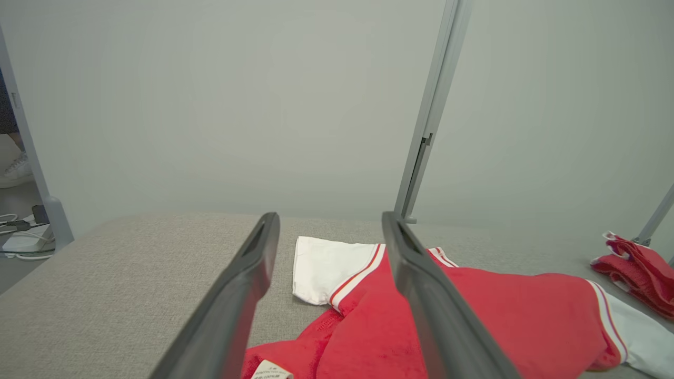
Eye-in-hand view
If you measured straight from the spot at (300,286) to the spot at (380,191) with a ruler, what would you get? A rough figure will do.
Close to 51 centimetres.
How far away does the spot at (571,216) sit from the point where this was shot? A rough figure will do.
It's 89 centimetres away.
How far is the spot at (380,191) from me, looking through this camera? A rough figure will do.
Close to 76 centimetres.
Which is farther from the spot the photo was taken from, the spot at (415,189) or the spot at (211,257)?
The spot at (415,189) sits farther back.
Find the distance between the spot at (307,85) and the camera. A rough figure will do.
About 62 centimetres from the camera.
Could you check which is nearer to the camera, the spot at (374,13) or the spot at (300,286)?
Should be the spot at (300,286).
